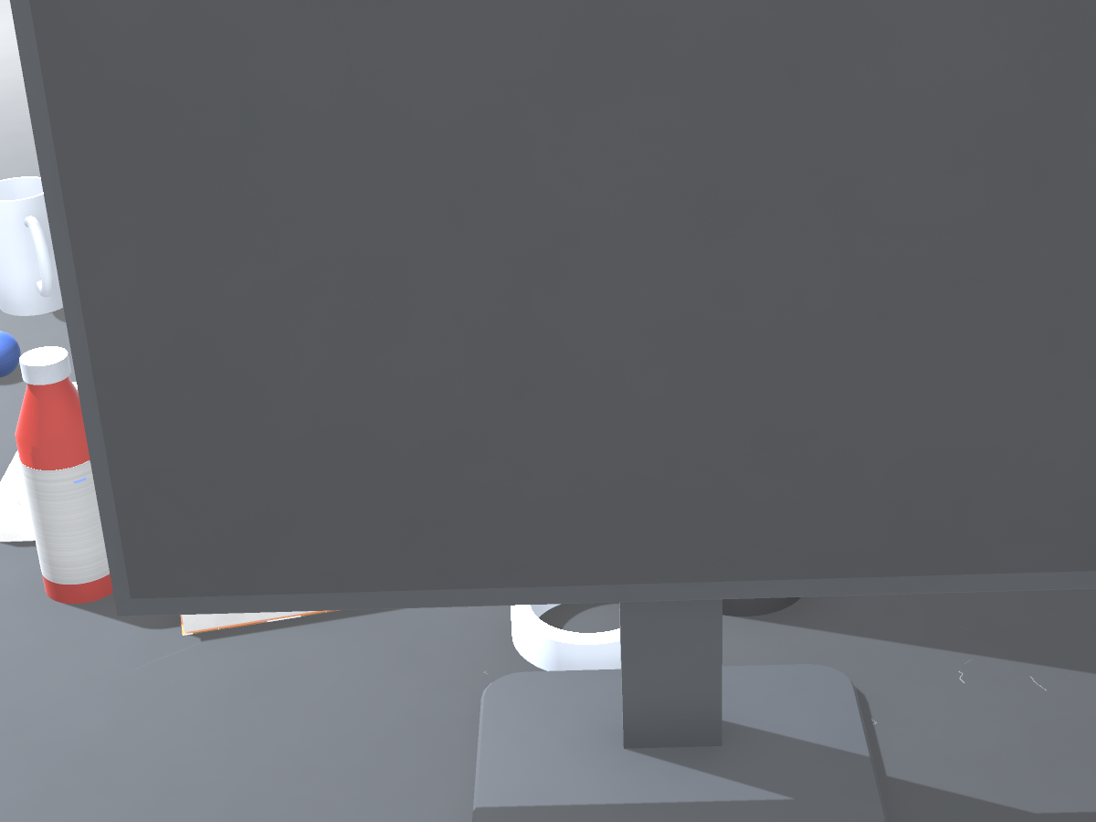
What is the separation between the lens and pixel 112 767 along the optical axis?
3.379 feet

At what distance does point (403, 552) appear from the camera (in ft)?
3.093

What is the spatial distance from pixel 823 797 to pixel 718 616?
0.367ft

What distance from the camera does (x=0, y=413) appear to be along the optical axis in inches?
57.11

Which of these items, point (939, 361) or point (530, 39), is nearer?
point (530, 39)

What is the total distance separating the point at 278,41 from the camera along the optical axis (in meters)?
0.822

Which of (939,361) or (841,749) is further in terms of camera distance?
(841,749)

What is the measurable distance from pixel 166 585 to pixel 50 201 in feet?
0.714

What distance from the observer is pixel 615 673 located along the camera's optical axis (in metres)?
1.076

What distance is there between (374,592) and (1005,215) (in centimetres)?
37.5

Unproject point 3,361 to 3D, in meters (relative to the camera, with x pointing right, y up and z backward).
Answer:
(-0.451, 0.041, -1.491)

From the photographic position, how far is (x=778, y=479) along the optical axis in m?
0.921

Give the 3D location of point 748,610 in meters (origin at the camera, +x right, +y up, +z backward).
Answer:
(0.127, -0.126, -1.141)

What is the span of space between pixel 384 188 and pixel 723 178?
6.30 inches

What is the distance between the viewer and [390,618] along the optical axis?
1.157m

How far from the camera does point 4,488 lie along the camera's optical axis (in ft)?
4.138

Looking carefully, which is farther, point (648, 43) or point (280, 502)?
point (280, 502)
